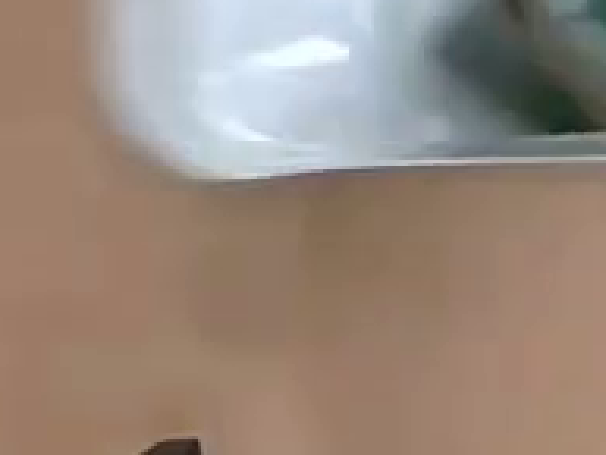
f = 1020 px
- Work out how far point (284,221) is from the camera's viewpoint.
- 281 millimetres
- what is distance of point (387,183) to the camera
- 281 millimetres
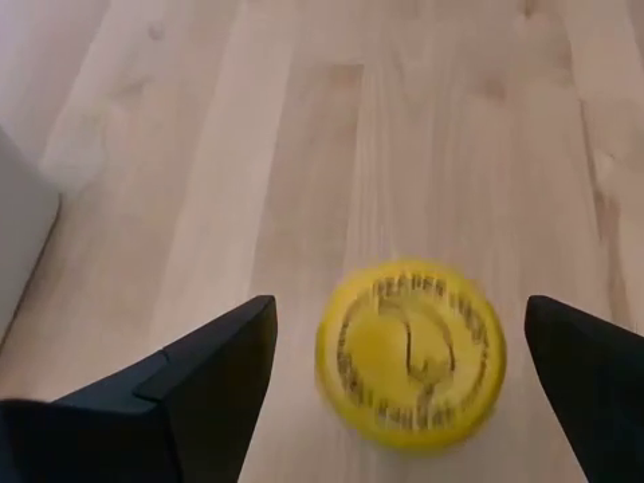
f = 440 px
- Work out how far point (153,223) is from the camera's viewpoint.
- 250 millimetres
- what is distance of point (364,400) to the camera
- 102 millimetres
